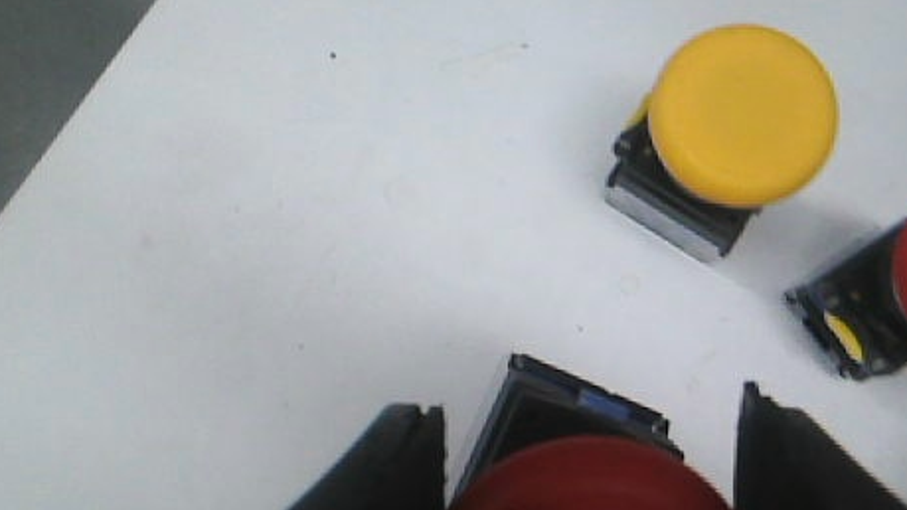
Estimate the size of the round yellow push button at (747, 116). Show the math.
Real size ≈ 3.8 cm
Opposite edges: (649, 116), (836, 116)
Size in pixels = 836 − 649 = 187 px
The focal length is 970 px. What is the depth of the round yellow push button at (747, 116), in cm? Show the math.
Depth = focal length × real size / size in pixels = 970 × 3.8 / 187 = 19.7 cm
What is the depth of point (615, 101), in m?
0.270
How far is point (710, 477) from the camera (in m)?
0.257
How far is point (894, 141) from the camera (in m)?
0.275
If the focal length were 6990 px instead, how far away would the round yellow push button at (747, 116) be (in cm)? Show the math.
Depth = focal length × real size / size in pixels = 6990 × 3.8 / 187 = 142.0 cm
